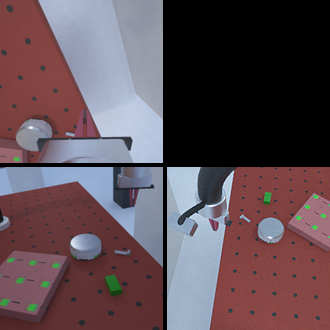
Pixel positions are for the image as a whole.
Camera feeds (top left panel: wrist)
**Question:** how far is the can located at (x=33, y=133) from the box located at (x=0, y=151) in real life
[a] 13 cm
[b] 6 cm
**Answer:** [a]

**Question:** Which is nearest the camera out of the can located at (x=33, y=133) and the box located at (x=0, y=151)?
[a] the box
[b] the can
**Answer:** [b]

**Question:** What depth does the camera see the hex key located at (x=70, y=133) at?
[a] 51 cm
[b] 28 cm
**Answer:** [b]

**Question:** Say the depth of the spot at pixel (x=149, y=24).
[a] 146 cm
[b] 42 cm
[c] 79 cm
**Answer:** [b]

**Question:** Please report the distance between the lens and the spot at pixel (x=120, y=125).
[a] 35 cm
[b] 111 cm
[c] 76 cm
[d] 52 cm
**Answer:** [b]

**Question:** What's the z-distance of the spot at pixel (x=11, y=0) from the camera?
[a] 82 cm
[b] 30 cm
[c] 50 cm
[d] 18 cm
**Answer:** [d]

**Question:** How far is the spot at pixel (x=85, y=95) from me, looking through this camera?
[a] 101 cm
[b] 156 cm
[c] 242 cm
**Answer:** [a]

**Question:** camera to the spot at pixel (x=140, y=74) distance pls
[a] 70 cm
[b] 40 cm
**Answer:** [a]

